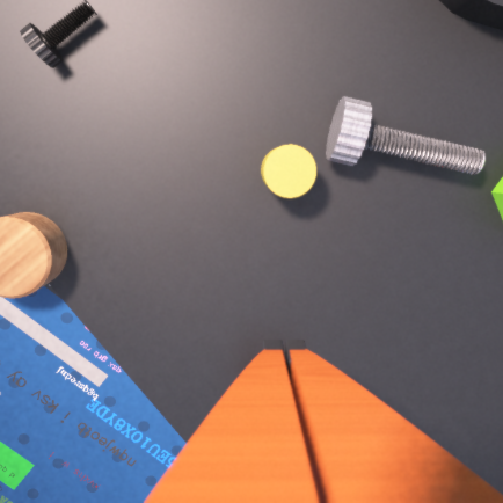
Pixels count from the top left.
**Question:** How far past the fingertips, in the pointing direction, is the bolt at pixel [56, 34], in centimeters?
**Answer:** Close to 6.6 centimeters.

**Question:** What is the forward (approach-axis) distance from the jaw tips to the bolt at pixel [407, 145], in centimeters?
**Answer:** Around 6.3 centimeters to go.

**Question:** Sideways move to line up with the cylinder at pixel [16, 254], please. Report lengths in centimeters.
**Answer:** For the cylinder at pixel [16, 254]: 11.3 centimeters left.

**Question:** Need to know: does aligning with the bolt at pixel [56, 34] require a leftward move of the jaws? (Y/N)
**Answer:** Y

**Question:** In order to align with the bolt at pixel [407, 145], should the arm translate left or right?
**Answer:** I'd say right.

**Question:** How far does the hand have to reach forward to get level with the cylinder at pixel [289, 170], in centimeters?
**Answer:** 5.5 centimeters in the pointing direction.

